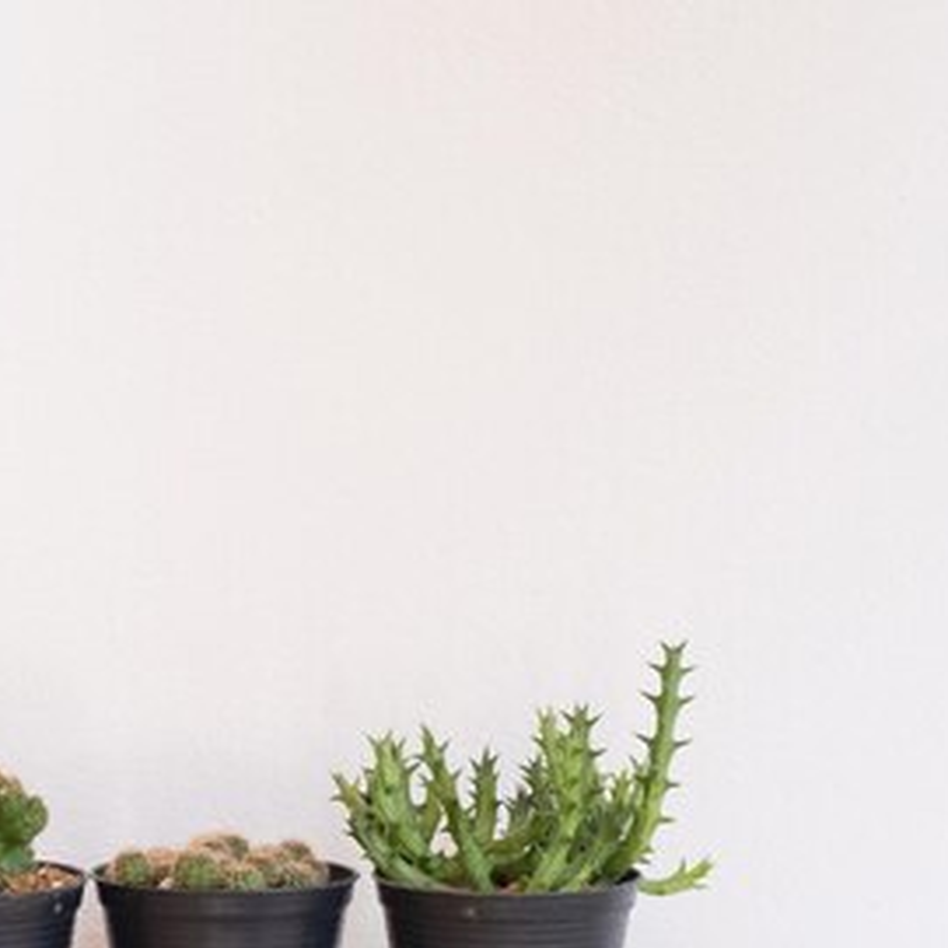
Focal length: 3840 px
- I'd like the real length of the pot rim near [225, 893], please. (in m)
- 0.10 m
- So how far is the potted cactus near [515, 893] from the succulent plant near [533, 816] (m)?
- 0.03 m
- If I'm looking through this camera, how far away is the succulent plant near [533, 816] (m)?
- 1.39 m
- Could you estimate how far the potted cactus near [515, 893] is from the camera (m)?
- 1.37 m
